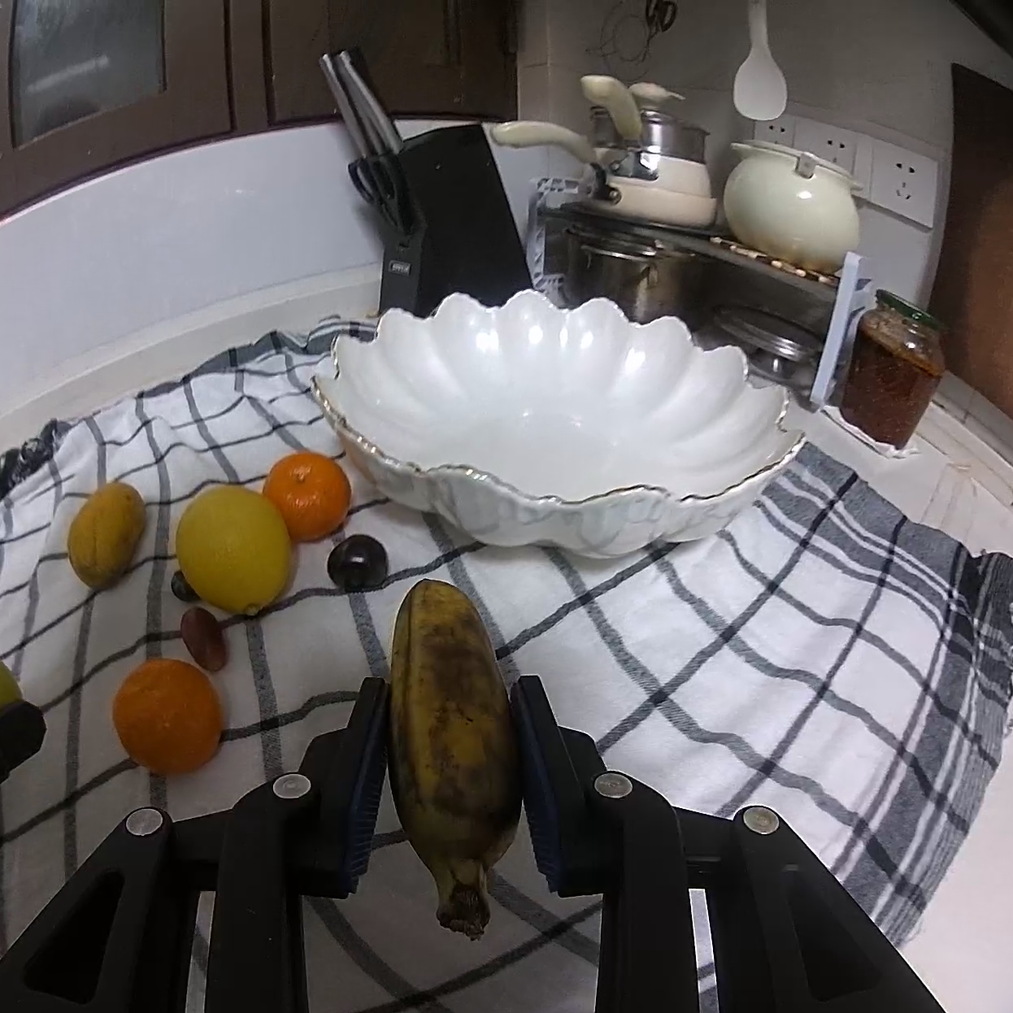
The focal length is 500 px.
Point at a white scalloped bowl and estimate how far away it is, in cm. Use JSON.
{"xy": [557, 423], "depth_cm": 33.3}
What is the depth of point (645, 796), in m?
0.069
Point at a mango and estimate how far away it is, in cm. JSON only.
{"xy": [106, 533], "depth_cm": 23.5}
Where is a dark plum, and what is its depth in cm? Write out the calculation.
Location: (355, 562)
Opposite edges: (327, 564), (389, 564)
Apparent span = 389 − 327 = 62 px
True span ≈ 2.9 cm
Depth = focal length × true span / apparent span = 500 × 2.9 / 62 = 23.4 cm
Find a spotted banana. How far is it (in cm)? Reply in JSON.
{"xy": [451, 732], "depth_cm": 9.5}
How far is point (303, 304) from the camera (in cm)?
50.0
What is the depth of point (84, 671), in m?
0.200
